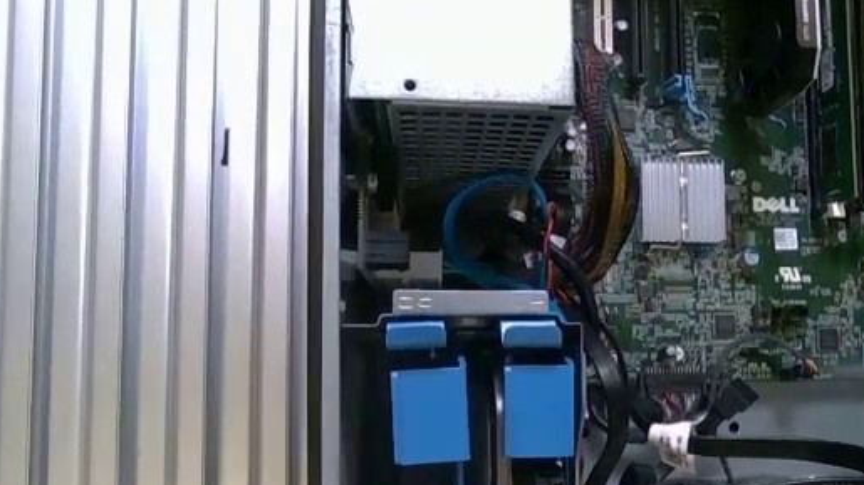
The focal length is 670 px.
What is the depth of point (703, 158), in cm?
33.8
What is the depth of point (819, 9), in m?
0.27
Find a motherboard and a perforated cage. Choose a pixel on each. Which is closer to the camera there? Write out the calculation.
Motherboard: pixel (832, 265), depth ≈ 34.8 cm
Perforated cage: pixel (448, 143), depth ≈ 21.0 cm
Depths: 21.0 < 34.8
Closer: perforated cage
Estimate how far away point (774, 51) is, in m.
0.29
